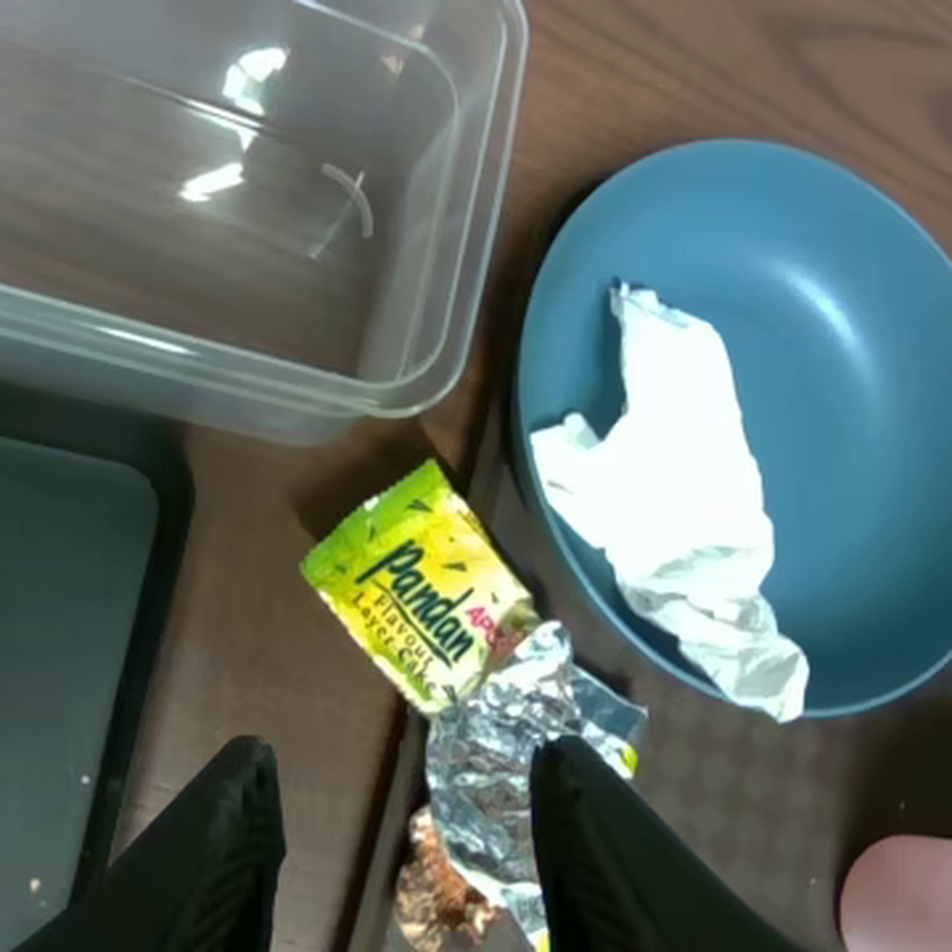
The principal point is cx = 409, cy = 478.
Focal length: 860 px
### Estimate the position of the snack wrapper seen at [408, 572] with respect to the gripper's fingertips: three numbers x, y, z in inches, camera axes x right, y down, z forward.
(0.0, -0.1, 7.0)

